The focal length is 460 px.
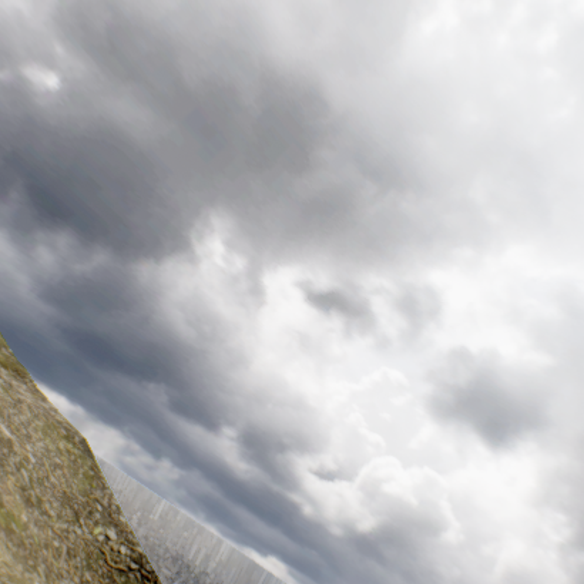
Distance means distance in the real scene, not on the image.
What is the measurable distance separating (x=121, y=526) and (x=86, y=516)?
409 centimetres

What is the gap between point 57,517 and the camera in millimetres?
35950

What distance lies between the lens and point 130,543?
4138 centimetres

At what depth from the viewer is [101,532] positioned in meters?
40.1

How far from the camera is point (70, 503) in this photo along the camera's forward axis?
128 ft

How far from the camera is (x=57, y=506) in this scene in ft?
121

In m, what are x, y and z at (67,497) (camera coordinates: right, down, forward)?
(-18.14, 17.03, 39.06)

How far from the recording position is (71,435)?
48873mm

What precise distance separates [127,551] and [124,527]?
9.27 ft

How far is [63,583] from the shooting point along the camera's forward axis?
105ft

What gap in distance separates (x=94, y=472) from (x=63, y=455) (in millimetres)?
4156

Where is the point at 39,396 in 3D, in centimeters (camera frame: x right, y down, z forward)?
(-2805, 1195, 5395)

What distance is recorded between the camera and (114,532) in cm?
4116

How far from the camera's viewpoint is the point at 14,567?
23.5 meters

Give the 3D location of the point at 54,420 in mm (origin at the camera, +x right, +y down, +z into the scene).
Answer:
(-23993, 13392, 49049)
